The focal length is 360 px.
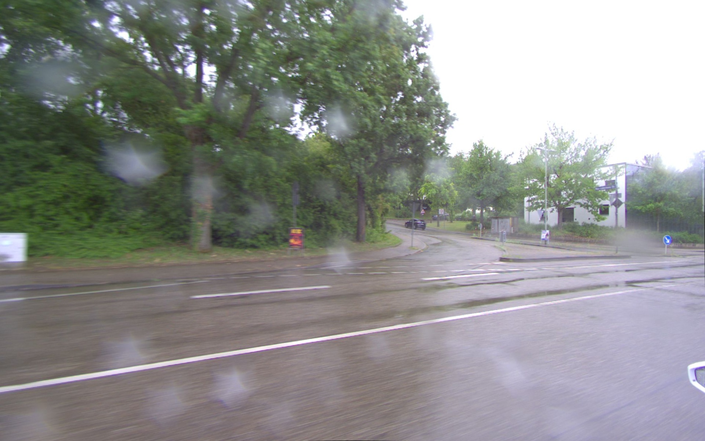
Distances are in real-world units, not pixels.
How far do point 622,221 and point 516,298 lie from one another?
4973 centimetres

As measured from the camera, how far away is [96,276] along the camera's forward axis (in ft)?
31.8

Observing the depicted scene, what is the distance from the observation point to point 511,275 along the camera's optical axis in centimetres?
1063

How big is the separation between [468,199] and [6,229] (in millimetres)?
50877

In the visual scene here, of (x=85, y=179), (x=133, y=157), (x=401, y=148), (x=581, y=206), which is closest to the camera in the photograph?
(x=85, y=179)

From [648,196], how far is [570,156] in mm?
9732

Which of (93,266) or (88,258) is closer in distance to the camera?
(93,266)

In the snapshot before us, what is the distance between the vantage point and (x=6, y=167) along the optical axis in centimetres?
1258

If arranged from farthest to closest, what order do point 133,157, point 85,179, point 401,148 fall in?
point 401,148 → point 133,157 → point 85,179

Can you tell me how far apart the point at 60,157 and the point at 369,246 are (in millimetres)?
14558

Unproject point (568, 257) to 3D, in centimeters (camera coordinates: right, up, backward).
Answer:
(991, -151, -1675)

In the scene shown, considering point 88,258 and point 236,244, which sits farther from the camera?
point 236,244

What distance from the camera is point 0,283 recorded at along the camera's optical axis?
8.30 m

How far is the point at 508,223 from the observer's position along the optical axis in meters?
49.1

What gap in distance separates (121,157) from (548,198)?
4581cm

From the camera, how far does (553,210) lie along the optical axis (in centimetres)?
5385

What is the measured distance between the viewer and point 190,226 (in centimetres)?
1443

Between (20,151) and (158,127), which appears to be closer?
(20,151)

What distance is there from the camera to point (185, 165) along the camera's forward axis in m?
16.4

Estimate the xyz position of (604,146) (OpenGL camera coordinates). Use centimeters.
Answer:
(2859, 849, -4144)

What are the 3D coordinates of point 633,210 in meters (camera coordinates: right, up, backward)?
(32.89, 1.39, -42.67)

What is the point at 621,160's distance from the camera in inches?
1815

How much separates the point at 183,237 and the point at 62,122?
6175 mm
